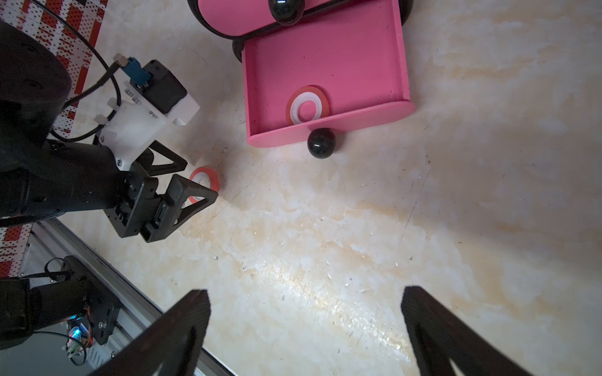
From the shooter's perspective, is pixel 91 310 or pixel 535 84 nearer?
pixel 535 84

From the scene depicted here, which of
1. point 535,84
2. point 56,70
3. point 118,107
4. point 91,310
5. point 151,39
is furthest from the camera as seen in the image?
point 151,39

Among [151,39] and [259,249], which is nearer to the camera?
[259,249]

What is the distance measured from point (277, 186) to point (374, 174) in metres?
0.118

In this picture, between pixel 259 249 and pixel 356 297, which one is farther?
pixel 259 249

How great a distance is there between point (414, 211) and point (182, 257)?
32.0cm

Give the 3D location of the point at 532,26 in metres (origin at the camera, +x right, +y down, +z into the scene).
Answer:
(0.206, -0.133, 0.189)

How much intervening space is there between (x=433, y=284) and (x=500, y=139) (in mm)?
135

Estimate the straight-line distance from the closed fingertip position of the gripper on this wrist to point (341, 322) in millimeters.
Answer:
157

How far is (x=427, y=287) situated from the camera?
0.196m

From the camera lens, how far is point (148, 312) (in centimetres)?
32.9

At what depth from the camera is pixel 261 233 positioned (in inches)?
10.66

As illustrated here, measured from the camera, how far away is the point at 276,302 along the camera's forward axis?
0.826 ft

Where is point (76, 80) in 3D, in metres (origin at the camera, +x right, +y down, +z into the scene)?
(-0.551, -0.237, 0.512)

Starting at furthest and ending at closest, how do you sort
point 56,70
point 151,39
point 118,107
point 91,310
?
point 151,39 → point 91,310 → point 118,107 → point 56,70

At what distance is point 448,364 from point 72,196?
0.268 metres

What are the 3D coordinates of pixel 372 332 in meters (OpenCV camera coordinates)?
(0.070, 0.136, 0.209)

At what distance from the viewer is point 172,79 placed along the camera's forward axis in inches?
8.08

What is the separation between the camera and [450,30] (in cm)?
21.4

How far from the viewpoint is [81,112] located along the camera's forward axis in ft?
1.642

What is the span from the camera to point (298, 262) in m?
0.247

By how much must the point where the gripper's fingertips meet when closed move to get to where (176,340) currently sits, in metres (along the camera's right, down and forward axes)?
(-0.047, 0.003, -0.017)

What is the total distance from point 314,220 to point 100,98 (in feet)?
1.858

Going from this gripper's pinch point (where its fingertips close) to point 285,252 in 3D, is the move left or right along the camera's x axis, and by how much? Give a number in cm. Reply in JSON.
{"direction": "left", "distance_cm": 2.0}

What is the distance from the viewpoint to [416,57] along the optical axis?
0.224 metres

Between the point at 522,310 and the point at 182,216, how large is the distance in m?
0.336

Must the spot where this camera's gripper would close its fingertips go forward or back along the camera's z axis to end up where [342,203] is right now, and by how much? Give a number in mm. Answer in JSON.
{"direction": "forward", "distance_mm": 140}
